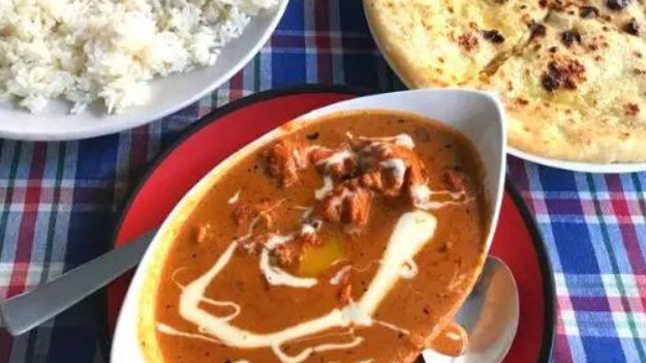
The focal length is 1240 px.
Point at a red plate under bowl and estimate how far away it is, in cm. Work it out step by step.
Pixel: (296, 104)
Opposite edges: (168, 151), (553, 294)
Apparent span = √((553 - 168)² + (294 - 151)²) = 411 px
Real span ≈ 21.3 cm
Depth = focal length × real span / apparent span = 1240 × 21.3 / 411 = 64.3 cm
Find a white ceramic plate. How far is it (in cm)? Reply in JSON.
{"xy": [525, 154], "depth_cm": 67.6}
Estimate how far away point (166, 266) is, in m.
0.596
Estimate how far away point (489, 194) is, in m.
0.621
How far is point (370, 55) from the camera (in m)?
0.747
